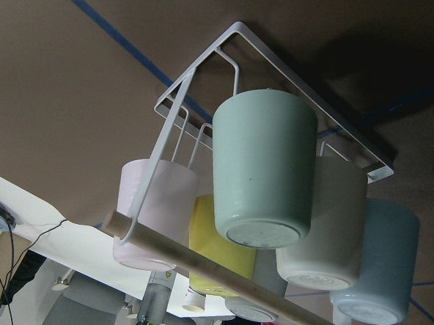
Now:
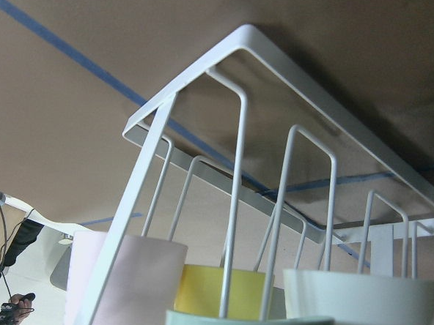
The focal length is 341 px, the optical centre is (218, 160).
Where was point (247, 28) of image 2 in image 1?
[238, 23]
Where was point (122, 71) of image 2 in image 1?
[160, 59]
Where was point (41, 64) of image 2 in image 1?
[105, 58]
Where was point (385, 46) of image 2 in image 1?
[314, 31]
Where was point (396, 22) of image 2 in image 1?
[317, 16]
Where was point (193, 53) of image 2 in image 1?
[206, 43]
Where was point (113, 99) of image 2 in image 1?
[149, 82]
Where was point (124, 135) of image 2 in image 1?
[155, 108]
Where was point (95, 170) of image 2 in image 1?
[123, 155]
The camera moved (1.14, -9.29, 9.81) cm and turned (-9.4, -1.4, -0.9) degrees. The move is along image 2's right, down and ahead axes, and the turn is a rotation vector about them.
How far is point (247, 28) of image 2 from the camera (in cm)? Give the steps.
Same point in image 1: (238, 23)
Lens distortion: small
Corrected for the turn = (238, 23) rotated by (9.4, 1.4, 0.9) degrees = (251, -47)
Parallax in y = -47 − 28 = -75 px
Pixels from centre = -47 − 160 = -207 px
Depth = (focal length × move down − pixels from centre × move ahead) / parallax = (341 × (-9.29) − (-207) × 9.81) / (-75) = (-3167.89 − (-2030.67)) / (-75) = -1137.22 / (-75) = 15.2 cm
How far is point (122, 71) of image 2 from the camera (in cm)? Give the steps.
Same point in image 1: (160, 59)
Lens distortion: small
Corrected for the turn = (160, 59) rotated by (9.4, 1.4, 0.9) degrees = (167, -6)
Parallax in y = -6 − 71 = -77 px
Pixels from centre = -6 − 160 = -166 px
Depth = (focal length × move down − pixels from centre × move ahead) / parallax = (341 × (-9.29) − (-166) × 9.81) / (-77) = (-3167.89 − (-1628.46)) / (-77) = -1539.43 / (-77) = 20.0 cm
